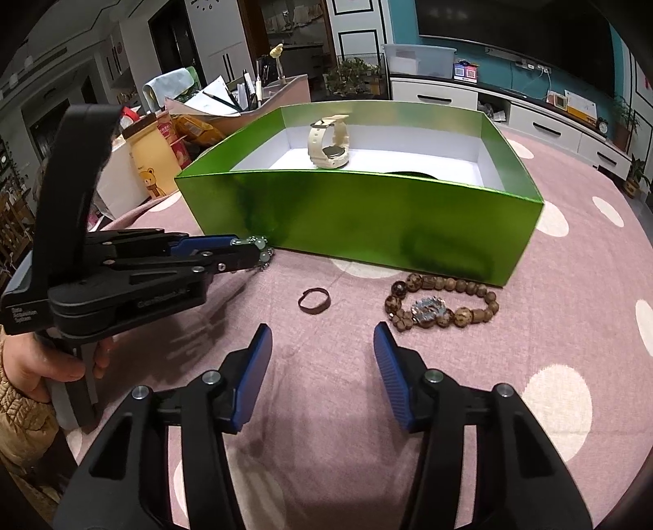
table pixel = x=286, y=449
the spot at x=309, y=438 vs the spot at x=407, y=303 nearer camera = spot at x=309, y=438
